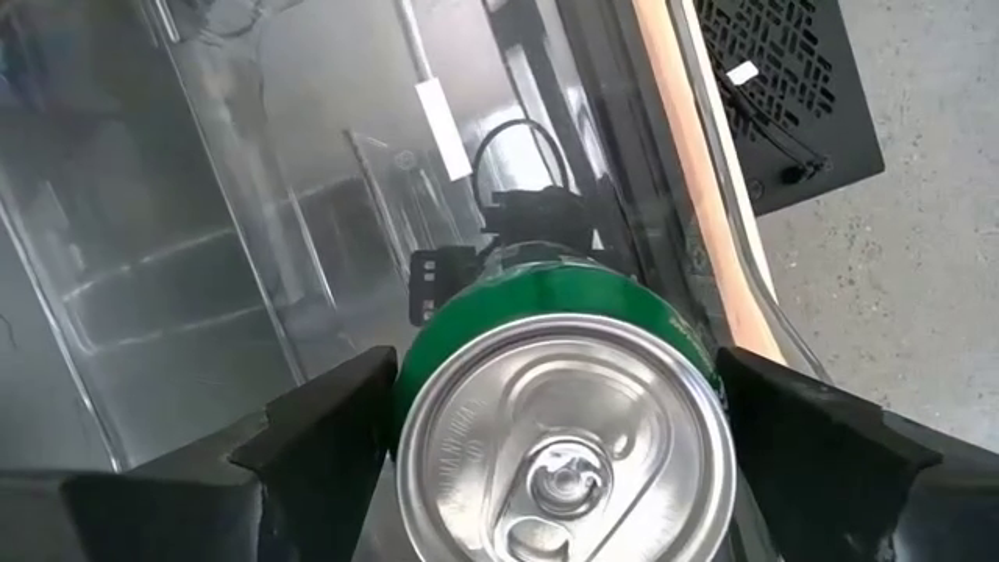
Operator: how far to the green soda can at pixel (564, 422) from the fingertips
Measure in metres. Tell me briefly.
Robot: The distance separating the green soda can at pixel (564, 422) from the fingertips is 0.027 metres.
